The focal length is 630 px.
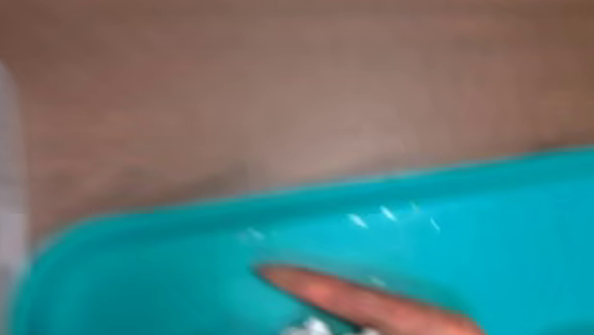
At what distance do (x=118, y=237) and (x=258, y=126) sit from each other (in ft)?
0.296

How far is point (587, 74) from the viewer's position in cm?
37.1

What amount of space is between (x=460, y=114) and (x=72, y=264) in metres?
0.219

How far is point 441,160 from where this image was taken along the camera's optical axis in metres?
0.351

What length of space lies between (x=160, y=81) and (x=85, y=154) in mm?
53

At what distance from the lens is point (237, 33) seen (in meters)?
0.353

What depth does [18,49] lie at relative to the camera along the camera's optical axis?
34.0cm

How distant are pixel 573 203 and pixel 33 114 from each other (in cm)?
29.7

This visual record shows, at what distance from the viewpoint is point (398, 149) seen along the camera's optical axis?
350 millimetres

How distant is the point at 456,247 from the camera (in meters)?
0.340

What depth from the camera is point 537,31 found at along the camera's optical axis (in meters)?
0.372

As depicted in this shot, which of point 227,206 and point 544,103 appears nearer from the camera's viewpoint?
point 227,206

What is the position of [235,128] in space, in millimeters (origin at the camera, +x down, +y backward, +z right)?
(-21, -343, -31)

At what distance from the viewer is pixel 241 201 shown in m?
0.320

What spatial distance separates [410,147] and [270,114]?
80 mm

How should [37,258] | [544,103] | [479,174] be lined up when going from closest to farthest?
1. [37,258]
2. [479,174]
3. [544,103]

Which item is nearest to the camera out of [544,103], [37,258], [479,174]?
[37,258]

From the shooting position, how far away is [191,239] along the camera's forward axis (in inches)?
12.88

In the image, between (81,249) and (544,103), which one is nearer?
(81,249)

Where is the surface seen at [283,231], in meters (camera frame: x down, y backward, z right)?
(0.034, -0.332, -0.006)

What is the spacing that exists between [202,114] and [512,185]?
6.94 inches

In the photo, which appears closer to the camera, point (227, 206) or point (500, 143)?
point (227, 206)

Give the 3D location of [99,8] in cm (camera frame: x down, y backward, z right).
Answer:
(-8.2, -34.7, -10.0)
